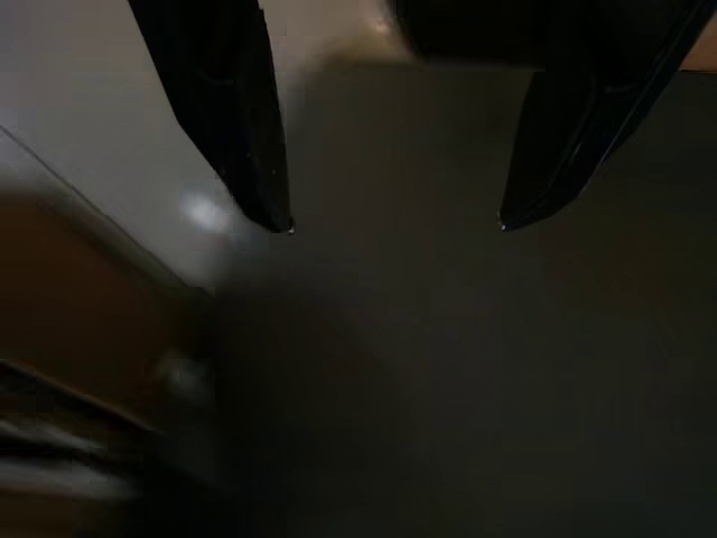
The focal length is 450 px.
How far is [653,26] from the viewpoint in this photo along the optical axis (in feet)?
0.204

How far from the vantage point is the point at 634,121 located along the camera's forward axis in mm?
71

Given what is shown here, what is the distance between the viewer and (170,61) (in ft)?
0.215

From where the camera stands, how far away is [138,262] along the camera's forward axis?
0.796 m

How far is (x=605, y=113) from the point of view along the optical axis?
7.0cm

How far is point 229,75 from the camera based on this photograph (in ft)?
0.222

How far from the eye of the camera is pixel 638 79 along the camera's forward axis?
6.6cm

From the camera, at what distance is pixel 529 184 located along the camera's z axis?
0.326ft

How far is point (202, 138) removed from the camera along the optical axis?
0.253 ft
